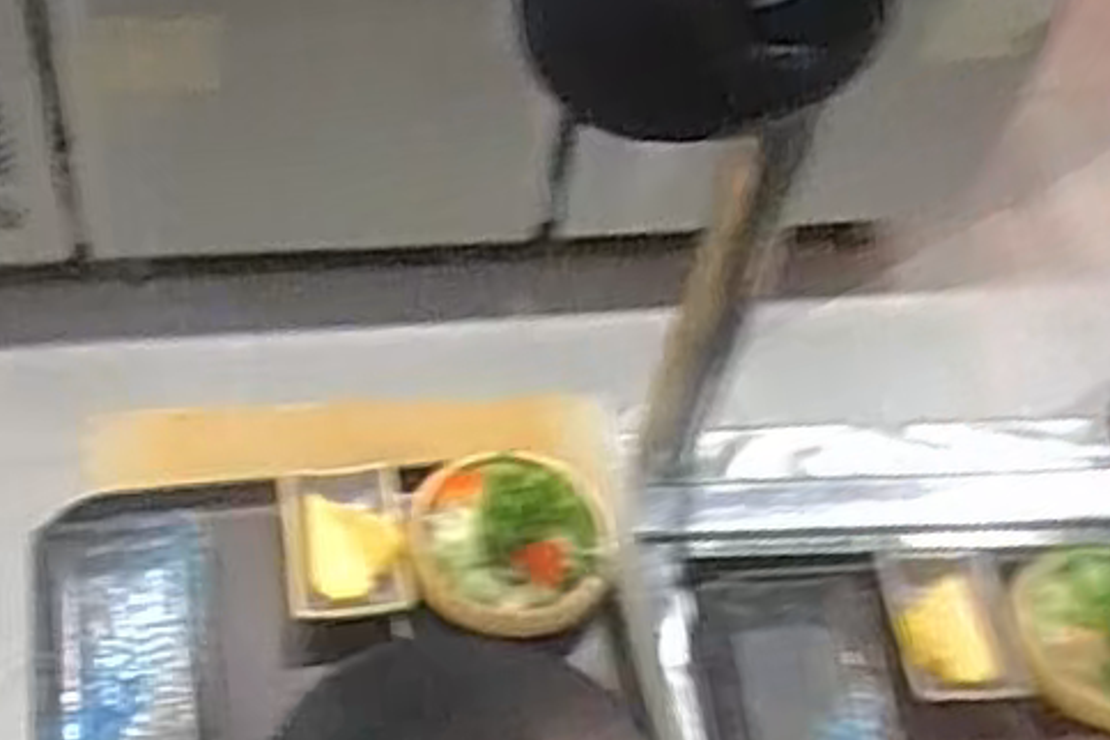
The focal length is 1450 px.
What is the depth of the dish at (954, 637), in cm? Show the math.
Edges: (878, 557), (1033, 694)
Real size ≈ 11.1 cm
Size in the image = √((1033 − 878)² + (694 − 557)²) = 207 px
Depth = focal length × real size / size in the image = 1450 × 11.1 / 207 = 77.8 cm
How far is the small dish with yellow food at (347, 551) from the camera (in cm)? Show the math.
Edges: (336, 470), (353, 618)
Real size ≈ 7.8 cm
Size in the image = √((353 − 336)² + (618 − 470)²) = 149 px
Depth = focal length × real size / size in the image = 1450 × 7.8 / 149 = 75.9 cm
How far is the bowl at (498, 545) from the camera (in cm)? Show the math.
Edges: (407, 541), (613, 541)
Real size ≈ 10.5 cm
Size in the image = 613 − 407 = 206 px
Depth = focal length × real size / size in the image = 1450 × 10.5 / 206 = 73.9 cm
